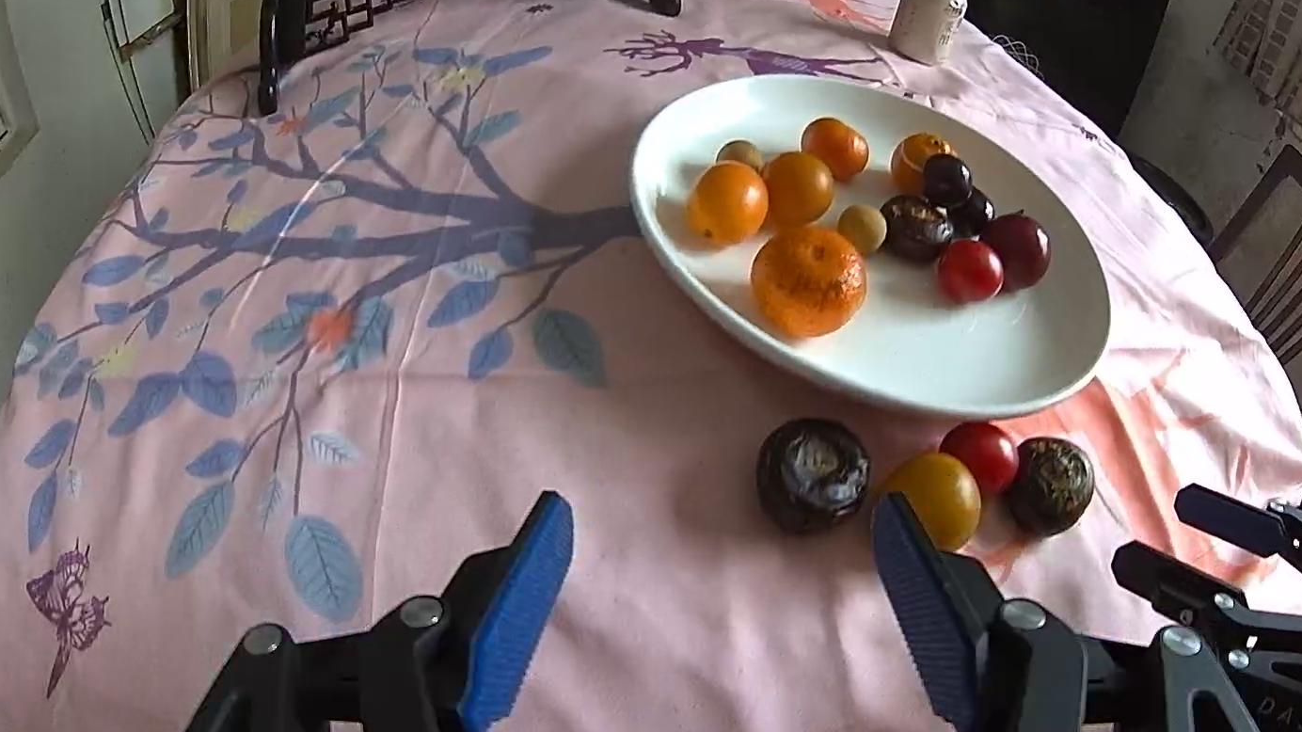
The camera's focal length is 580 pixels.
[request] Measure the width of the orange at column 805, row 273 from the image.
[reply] 4.4 cm
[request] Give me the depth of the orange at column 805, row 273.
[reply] 21.7 cm
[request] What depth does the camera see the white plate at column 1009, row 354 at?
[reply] 25.1 cm
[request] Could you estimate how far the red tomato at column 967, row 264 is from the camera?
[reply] 25.0 cm
